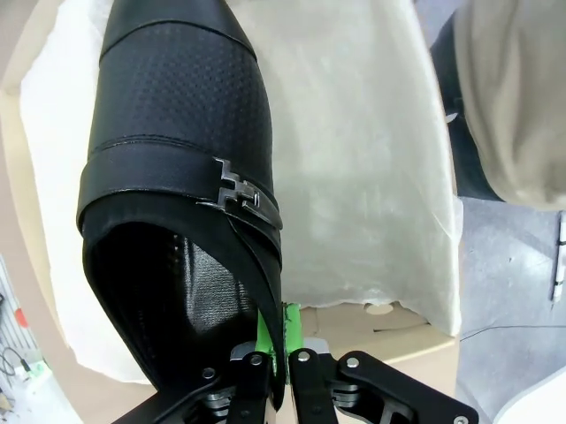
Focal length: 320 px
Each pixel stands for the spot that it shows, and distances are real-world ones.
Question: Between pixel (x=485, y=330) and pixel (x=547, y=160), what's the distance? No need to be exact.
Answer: 1401 mm

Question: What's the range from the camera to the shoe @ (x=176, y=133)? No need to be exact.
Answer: 105 mm

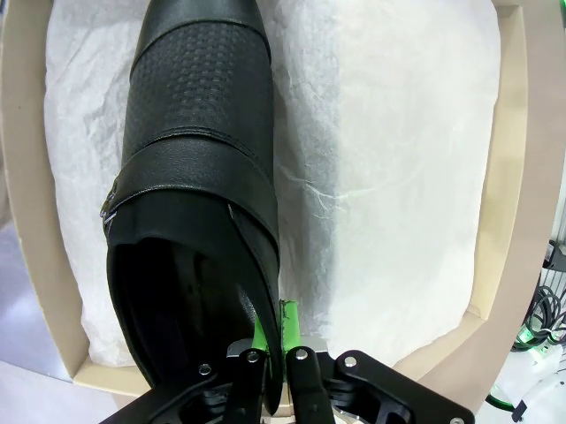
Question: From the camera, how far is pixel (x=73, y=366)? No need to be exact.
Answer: 218 mm

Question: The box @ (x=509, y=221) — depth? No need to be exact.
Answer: 266 mm

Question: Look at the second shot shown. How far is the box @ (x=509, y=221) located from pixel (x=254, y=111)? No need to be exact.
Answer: 282 mm

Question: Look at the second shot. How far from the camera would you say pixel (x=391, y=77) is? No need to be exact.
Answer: 160 mm

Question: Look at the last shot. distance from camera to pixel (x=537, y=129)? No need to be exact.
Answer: 270 mm

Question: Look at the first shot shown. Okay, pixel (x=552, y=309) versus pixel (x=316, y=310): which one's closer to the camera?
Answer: Pixel (x=316, y=310)

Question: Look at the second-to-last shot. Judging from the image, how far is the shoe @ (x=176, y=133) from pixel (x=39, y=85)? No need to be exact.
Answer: 283 mm

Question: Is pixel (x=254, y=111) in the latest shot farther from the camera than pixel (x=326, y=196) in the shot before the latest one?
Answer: Nope

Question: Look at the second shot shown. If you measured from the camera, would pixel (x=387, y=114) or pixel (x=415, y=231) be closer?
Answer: Pixel (x=387, y=114)

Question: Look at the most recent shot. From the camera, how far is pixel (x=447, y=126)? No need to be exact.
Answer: 208 mm

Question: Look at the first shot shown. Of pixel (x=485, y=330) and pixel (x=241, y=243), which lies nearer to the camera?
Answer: Pixel (x=241, y=243)

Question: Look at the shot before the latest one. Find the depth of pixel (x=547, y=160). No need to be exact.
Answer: 268 mm

